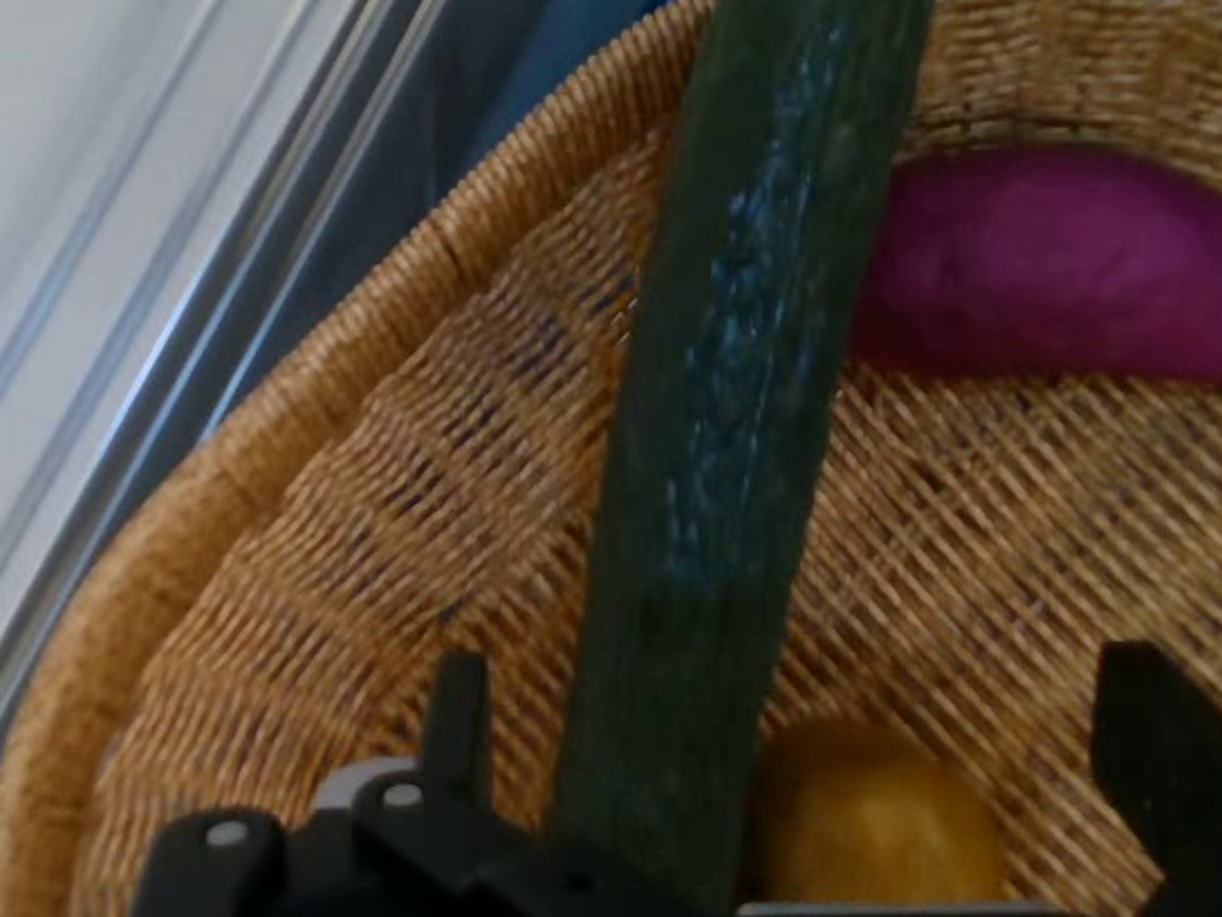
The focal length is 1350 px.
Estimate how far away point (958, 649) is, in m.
0.299
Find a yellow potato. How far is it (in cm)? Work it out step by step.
Location: (868, 828)
Opposite edges: (756, 808), (993, 815)
Apparent size = sqrt((993 - 756)^2 + (815 - 808)^2) = 237 px
Actual size: about 4.7 cm
Distance = focal length * actual size / apparent size = 1350 * 4.7 / 237 = 26.8 cm
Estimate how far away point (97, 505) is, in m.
0.409
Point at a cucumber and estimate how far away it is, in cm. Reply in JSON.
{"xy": [758, 364], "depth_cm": 23.9}
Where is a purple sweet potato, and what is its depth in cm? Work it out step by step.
Location: (1070, 263)
Opposite edges: (1050, 370), (1056, 146)
Apparent size = sqrt((1056 - 1050)^2 + (370 - 146)^2) = 224 px
Actual size: about 4.5 cm
Distance = focal length * actual size / apparent size = 1350 * 4.5 / 224 = 27.1 cm
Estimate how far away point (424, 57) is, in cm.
46.8
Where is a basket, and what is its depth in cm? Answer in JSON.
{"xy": [375, 545], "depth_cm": 31.6}
